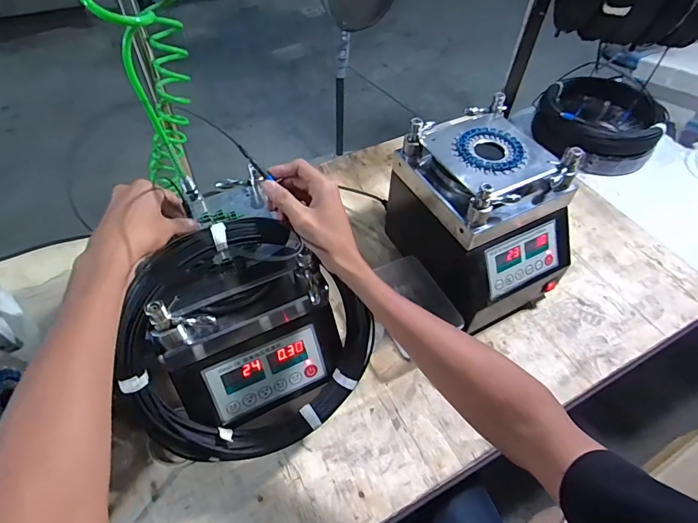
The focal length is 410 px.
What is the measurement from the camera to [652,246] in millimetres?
897

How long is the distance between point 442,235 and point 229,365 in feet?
1.256

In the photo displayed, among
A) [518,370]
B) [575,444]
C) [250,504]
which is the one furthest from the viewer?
[250,504]

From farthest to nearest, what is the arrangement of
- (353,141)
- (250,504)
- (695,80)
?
(353,141) → (695,80) → (250,504)

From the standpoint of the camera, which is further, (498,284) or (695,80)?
(695,80)

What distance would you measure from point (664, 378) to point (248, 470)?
1643mm

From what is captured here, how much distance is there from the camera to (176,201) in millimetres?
506

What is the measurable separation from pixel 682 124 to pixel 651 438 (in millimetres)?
1015

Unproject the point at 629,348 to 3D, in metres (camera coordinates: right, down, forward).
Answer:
(0.512, 0.158, 0.751)

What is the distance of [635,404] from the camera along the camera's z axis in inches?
55.41

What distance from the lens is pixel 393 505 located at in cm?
59.5

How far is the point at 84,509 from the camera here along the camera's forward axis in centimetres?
26.4

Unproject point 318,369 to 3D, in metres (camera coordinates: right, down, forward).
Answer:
(-0.043, 0.152, 0.585)

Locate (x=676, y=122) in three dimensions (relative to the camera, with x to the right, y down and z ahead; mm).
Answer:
(954, -405, 1188)

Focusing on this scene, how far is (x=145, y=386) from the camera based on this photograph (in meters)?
0.470

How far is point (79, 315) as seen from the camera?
32.8 centimetres

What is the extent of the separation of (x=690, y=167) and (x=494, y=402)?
3.679 ft

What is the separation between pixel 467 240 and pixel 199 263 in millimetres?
381

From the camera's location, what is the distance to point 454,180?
656 millimetres

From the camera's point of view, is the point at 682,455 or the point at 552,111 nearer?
the point at 682,455

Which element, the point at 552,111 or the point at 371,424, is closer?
the point at 371,424

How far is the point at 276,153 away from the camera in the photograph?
238.5 centimetres

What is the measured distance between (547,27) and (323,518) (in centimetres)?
116.4
